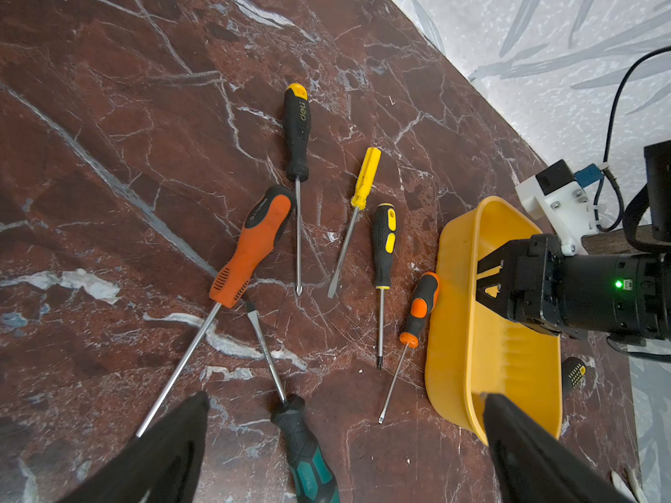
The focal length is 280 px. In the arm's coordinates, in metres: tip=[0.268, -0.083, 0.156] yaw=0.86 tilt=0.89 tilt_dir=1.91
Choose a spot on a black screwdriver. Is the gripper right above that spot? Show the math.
Black screwdriver: at (295, 131)
Spot straight below the gripper: (242, 366)
Offset right in the picture ≈ 0.025 m
Offset up in the picture ≈ 0.189 m
Picture right, in the arm's axes = (cos(yaw), sin(yaw)) = (cos(0.86), sin(0.86)) = (0.652, 0.758)
Picture up, in the arm's axes = (-sin(yaw), cos(yaw)) = (-0.758, 0.652)
Move = offset right * picture right + offset up * picture up = 0.025 * (0.652, 0.758) + 0.189 * (-0.758, 0.652) = (-0.127, 0.142) m
New position = tip + move = (0.268, -0.083) + (-0.127, 0.142) = (0.141, 0.059) m
Distance to move = sqrt((-0.127)^2 + 0.142^2) = 0.191 m
Lined up (within 0.02 m)? 0.191 >= 0.02, so no
